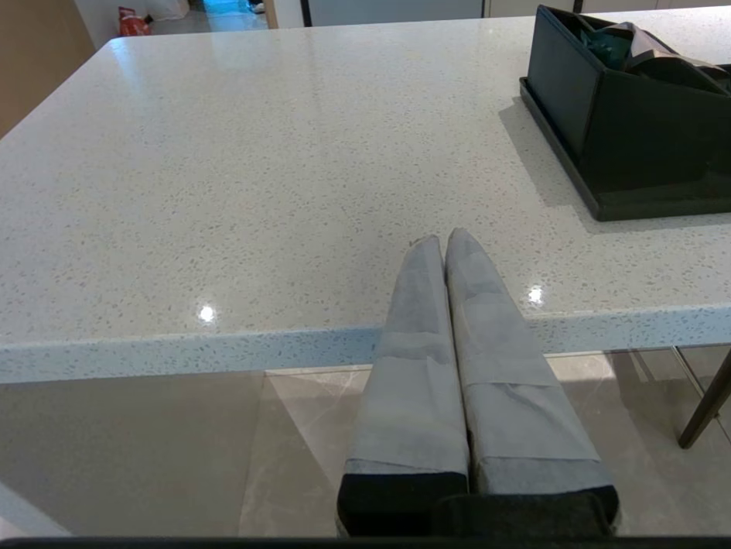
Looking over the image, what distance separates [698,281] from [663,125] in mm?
133

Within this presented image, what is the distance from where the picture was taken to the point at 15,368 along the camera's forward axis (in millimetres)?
336

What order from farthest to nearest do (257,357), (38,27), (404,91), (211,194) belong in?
1. (38,27)
2. (404,91)
3. (211,194)
4. (257,357)

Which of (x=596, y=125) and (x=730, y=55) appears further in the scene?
(x=730, y=55)

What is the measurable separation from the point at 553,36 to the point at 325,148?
23.3cm

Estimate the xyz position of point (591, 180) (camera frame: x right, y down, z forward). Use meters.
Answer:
(0.185, -0.077, 0.399)

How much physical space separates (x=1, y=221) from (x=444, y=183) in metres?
0.365

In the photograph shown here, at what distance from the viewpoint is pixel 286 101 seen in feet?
1.797

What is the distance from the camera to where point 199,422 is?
90.9 cm

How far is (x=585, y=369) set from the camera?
1.257 meters

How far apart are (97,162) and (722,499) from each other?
127.1 centimetres

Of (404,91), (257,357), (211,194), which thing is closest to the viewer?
(257,357)

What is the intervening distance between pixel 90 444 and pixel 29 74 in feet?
6.604

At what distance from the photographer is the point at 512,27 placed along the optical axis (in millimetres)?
653

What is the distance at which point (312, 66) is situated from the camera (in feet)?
1.995

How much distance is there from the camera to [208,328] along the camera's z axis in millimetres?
322

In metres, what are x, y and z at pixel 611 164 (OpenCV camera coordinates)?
(0.201, -0.090, 0.397)

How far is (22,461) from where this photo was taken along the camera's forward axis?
1.604ft

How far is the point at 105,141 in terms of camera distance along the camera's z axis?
51.0 cm

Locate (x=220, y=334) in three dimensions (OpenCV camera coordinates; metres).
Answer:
(-0.090, 0.038, 0.319)

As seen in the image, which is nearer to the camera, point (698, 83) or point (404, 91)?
point (698, 83)

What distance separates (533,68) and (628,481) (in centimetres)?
94.7
